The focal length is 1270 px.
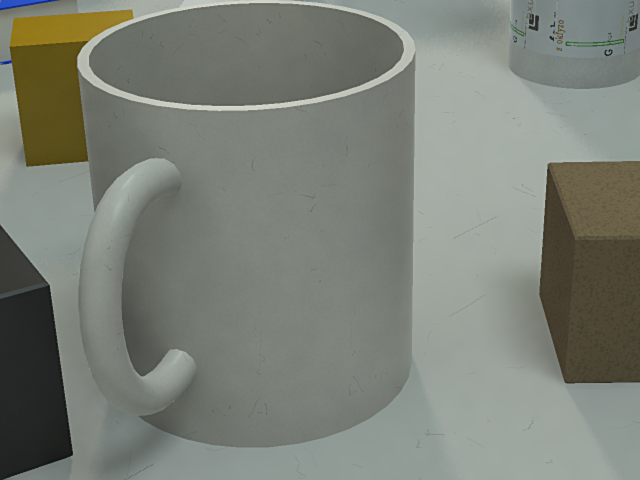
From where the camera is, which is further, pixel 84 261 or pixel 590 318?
pixel 590 318

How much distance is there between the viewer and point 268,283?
32.4 cm

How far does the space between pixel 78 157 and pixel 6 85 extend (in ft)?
0.35

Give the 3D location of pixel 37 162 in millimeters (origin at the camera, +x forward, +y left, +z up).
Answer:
(521, 116, 32)

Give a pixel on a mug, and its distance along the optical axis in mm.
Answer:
(249, 219), 316 mm

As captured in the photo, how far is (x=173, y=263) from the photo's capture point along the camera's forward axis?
32.6 cm

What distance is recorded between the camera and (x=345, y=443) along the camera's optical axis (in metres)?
0.35

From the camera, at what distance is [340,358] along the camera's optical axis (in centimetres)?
34.2

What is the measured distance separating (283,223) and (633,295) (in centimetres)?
10.7

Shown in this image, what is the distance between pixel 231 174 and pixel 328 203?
26 millimetres

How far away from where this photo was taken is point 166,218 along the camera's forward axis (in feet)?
1.05

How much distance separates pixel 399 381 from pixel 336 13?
0.11m

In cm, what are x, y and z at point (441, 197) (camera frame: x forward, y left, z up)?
(48.6, -4.6, 1.6)

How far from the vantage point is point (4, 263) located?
1.083ft

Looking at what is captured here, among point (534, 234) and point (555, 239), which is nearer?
point (555, 239)

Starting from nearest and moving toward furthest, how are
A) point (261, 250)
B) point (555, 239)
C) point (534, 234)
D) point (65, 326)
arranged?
point (261, 250)
point (555, 239)
point (65, 326)
point (534, 234)

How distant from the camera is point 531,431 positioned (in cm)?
35.1

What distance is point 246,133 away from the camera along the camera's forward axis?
1.001ft
